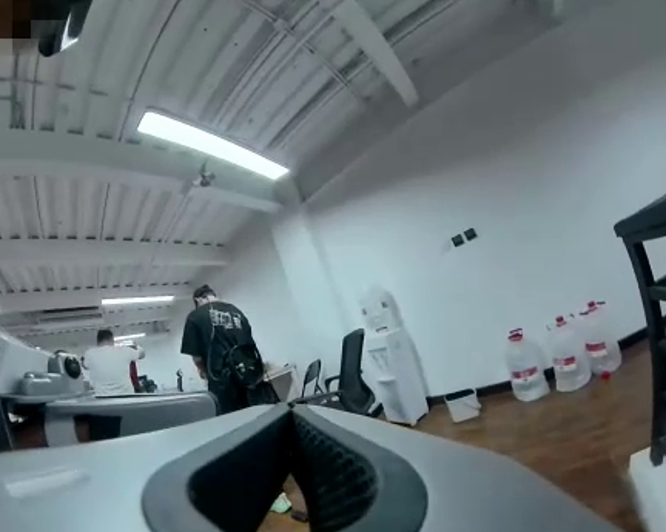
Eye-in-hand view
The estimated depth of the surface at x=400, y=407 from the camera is 1.670 meters.
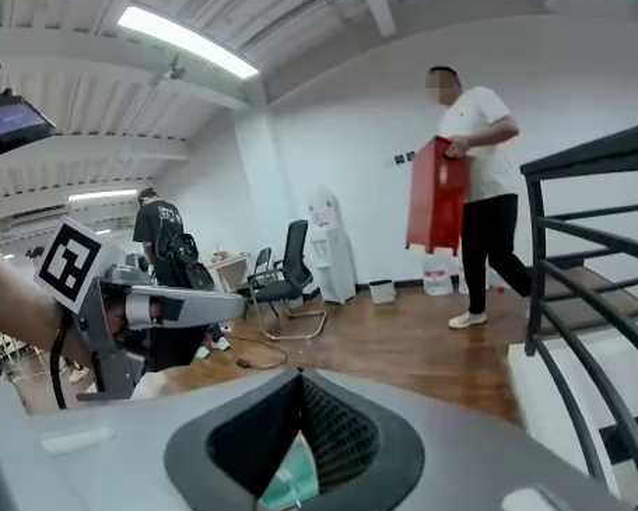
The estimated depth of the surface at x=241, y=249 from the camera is 2.933 meters.
